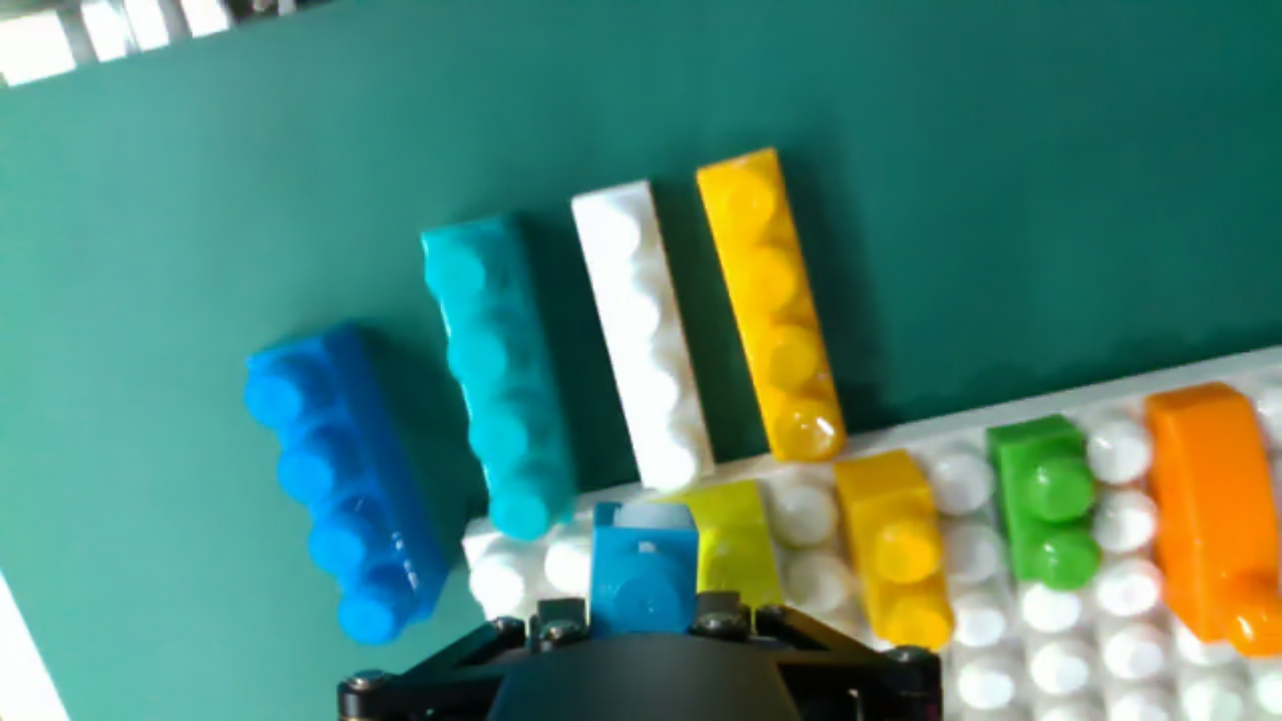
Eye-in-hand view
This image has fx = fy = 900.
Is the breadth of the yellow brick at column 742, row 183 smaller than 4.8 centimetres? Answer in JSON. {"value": true}
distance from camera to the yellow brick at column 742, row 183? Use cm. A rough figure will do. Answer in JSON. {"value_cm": 34}
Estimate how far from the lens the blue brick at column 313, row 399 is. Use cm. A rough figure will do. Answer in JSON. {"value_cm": 34}
